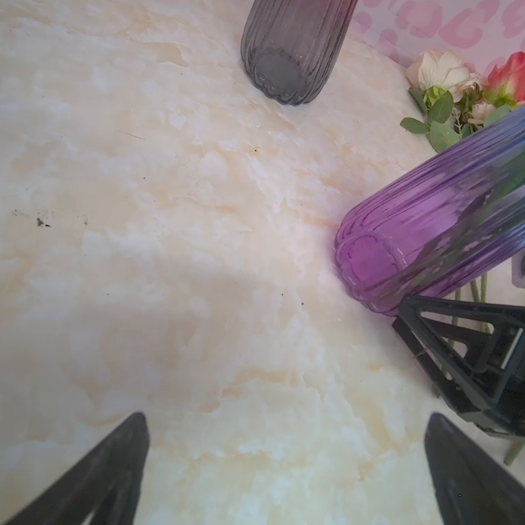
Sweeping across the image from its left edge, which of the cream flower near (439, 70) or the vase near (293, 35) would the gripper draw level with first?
The vase.
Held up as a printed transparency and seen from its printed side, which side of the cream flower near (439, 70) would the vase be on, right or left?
Left.
